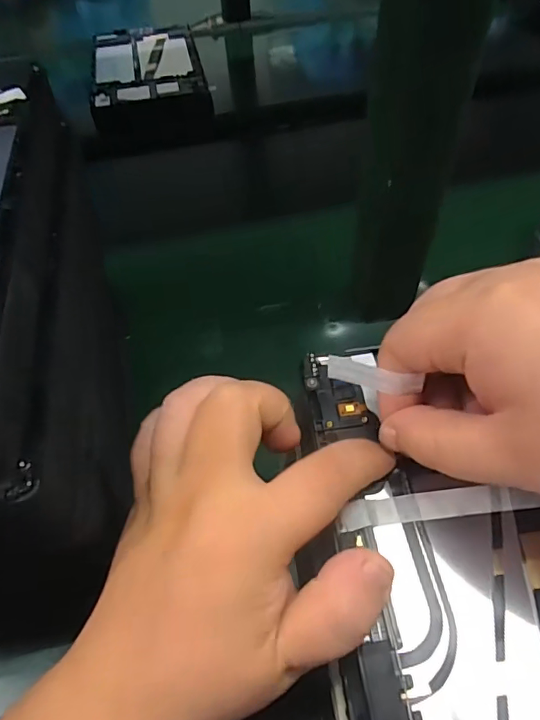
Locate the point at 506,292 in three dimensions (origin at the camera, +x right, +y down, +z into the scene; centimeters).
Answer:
(6.4, -1.8, 13.3)

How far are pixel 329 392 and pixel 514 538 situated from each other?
3.36 inches

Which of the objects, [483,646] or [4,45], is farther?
[4,45]

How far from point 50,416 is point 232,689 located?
10.5 cm

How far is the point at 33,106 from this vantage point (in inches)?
9.59

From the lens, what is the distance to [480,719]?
0.460 feet

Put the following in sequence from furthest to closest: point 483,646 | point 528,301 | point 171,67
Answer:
point 171,67 → point 483,646 → point 528,301

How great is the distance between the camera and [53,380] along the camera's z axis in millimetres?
184

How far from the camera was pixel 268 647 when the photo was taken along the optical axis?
0.481ft

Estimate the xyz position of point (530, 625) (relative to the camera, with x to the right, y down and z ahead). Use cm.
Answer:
(8.2, 8.4, 15.4)

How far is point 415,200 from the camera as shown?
0.299 metres

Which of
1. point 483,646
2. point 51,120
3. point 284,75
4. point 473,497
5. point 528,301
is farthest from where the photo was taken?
point 284,75

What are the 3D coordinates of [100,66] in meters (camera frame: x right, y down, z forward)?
(-0.235, -0.407, 0.677)

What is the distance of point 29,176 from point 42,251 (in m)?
0.036

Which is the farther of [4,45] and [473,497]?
[4,45]

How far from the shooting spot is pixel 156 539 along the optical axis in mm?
165

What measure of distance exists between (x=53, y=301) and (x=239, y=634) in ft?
0.480

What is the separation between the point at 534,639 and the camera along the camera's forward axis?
0.152 m

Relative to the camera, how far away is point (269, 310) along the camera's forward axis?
402 mm

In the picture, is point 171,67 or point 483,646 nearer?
point 483,646

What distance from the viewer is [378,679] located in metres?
0.145

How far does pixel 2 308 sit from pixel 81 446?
0.061 metres

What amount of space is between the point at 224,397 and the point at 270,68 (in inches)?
34.61
